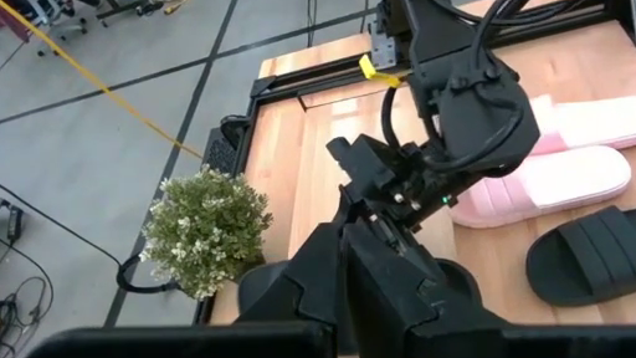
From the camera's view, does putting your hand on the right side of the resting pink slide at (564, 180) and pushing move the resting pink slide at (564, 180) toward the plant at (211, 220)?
yes

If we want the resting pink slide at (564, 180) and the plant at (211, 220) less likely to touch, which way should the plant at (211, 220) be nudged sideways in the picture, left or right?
left

